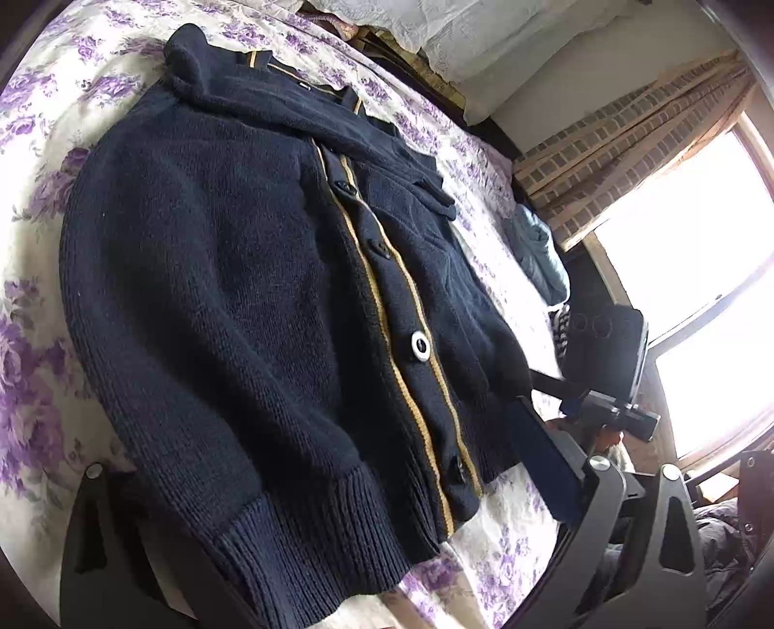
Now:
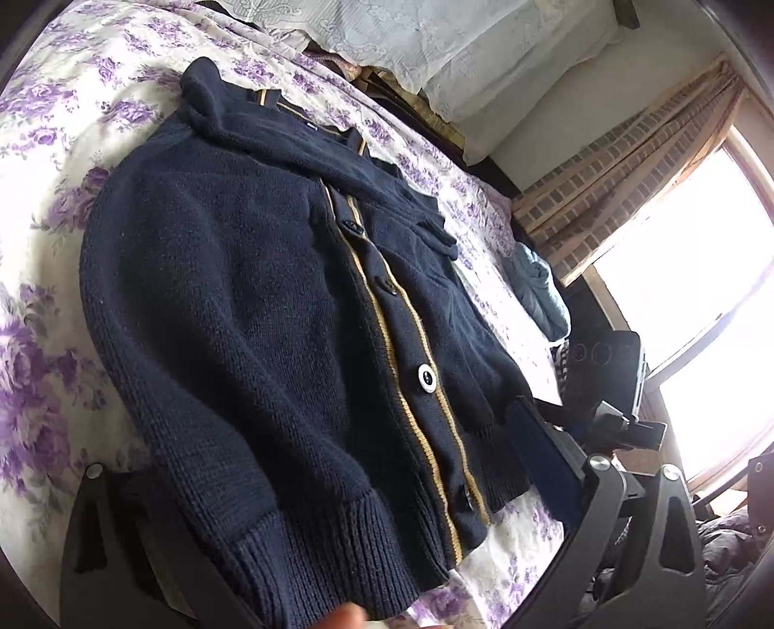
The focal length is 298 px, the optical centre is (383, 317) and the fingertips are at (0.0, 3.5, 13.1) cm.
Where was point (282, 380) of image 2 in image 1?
[271, 351]
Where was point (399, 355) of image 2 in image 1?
[392, 322]
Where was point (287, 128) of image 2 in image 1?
[278, 89]
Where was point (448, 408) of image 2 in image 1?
[442, 376]
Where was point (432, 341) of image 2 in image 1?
[427, 306]
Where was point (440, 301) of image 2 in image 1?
[436, 264]
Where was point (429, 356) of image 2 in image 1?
[423, 322]
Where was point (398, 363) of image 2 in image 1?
[390, 330]
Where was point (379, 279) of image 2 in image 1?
[371, 242]
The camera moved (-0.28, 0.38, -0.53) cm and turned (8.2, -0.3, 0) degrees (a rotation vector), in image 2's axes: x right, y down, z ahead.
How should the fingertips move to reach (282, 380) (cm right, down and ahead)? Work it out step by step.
Match in image 1: (271, 351)
Lens distortion: too large to triangulate
Depth by eye ≈ 10.7 cm
Right of the camera ≈ -3.8 cm
Down from the camera ≈ 2.4 cm
From the fingertips = (right, down, depth) − fingertips = (-3.8, 2.4, 10.7) − (0.0, 3.5, 13.1) = (-3.8, -1.1, -2.4) cm
Is that point where the fingertips would close? maybe
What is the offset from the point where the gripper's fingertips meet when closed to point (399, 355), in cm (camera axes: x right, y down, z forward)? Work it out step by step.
Match in image 1: (392, 322)
Lens distortion: small
Without the rotation = (392, 322) rotated by (-8.2, 0.3, 0) degrees = (394, 365)
Disparity in y = 365 − 355 = 10 px
Pixels from centre = 365 − 317 = 48 px
Depth = (focal length × move down − pixels from centre × move ahead) / disparity = (298 × 0.38 − 48 × (-0.53)) / 10 = (113.24 − (-25.44)) / 10 = 138.68 / 10 = 13.9 cm
Right of the camera = (x − centre x) × depth / focal length = (399 − 383) × 13.9 / 298 = 0.7 cm
Down from the camera = (y − centre y) × depth / focal length = (355 − 317) × 13.9 / 298 = 1.8 cm
From the fingertips = (right, down, depth) − fingertips = (0.7, 1.8, 13.9) − (0.0, 3.5, 13.1) = (0.7, -1.7, 0.8) cm
Is that point where the fingertips would close? maybe
